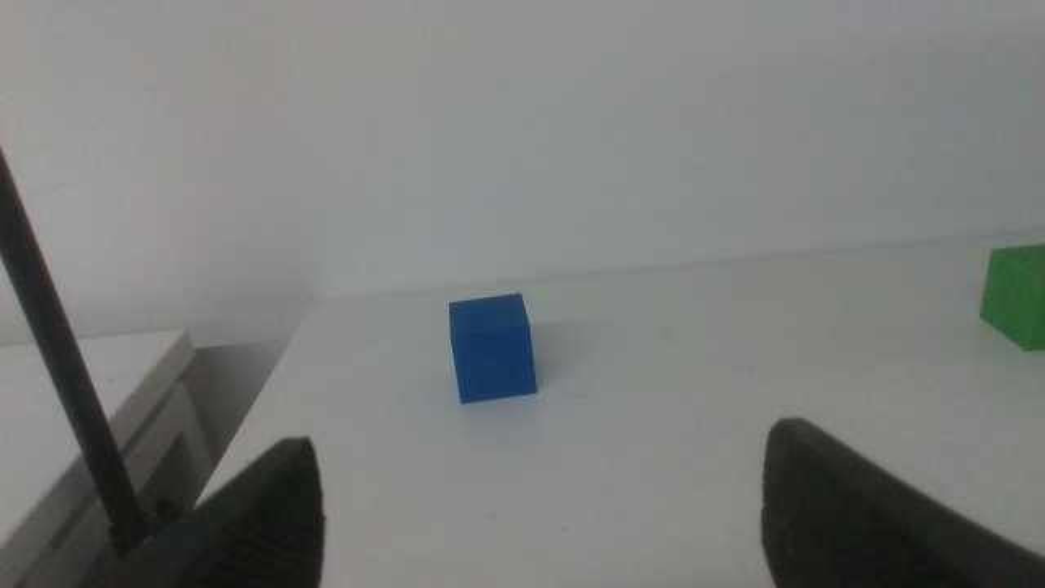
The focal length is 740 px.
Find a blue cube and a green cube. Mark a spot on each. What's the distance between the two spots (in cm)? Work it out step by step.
Blue cube: at (492, 342), depth ≈ 46.8 cm
Green cube: at (1014, 293), depth ≈ 48.5 cm
Gap across the image ≈ 34.2 cm
Depth gap = 48.5 − 46.8 = 1.7 cm
Straight-line distance = √(gap across the image² + depth gap²) = √(34.2² + 1.7²) = 34.2 cm
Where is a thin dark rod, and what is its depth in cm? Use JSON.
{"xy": [23, 267], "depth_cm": 39.1}
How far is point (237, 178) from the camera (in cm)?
62.5
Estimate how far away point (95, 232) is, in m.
0.644
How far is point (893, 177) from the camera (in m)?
0.628
